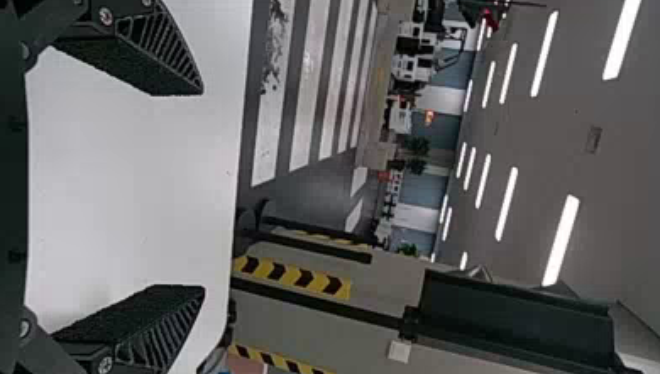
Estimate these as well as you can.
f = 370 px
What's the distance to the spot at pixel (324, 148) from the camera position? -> 426.9 cm
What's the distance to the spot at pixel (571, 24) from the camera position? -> 474.3 cm
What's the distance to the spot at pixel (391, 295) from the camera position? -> 228.3 cm
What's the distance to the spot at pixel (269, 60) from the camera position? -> 240.5 cm
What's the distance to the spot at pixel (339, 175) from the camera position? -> 543.2 cm
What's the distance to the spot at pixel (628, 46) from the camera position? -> 320.2 cm
